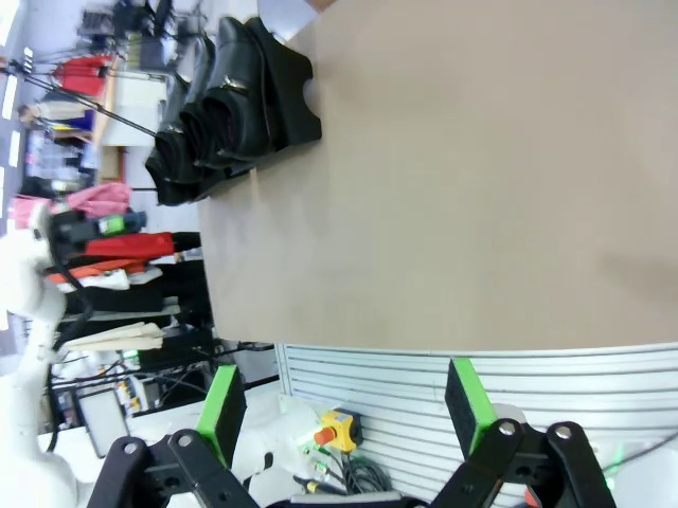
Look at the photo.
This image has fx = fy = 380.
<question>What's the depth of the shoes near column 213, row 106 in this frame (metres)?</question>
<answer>0.57</answer>
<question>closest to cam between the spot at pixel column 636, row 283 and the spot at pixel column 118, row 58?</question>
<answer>spot at pixel column 636, row 283</answer>
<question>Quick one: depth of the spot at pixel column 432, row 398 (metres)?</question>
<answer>0.68</answer>
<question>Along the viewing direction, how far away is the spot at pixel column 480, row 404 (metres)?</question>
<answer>0.11</answer>
